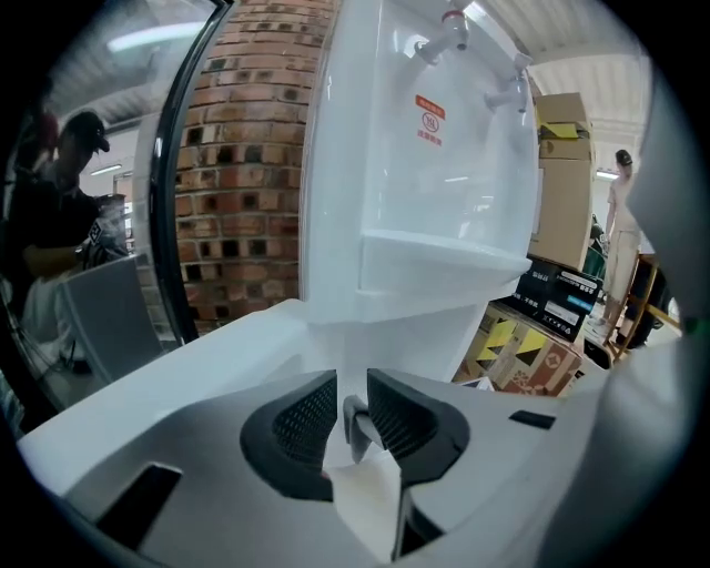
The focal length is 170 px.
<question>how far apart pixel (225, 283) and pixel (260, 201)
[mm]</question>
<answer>Roughly 247 millimetres.</answer>
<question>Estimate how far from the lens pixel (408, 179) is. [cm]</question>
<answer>Roughly 12.0 centimetres.</answer>
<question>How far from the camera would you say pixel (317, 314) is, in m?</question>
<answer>Roughly 0.105 metres.</answer>
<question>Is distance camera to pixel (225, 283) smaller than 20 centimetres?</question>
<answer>No.</answer>
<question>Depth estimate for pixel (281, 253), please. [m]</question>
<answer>Roughly 0.430 metres.</answer>
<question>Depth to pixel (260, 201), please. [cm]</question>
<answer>Roughly 36.5 centimetres.</answer>
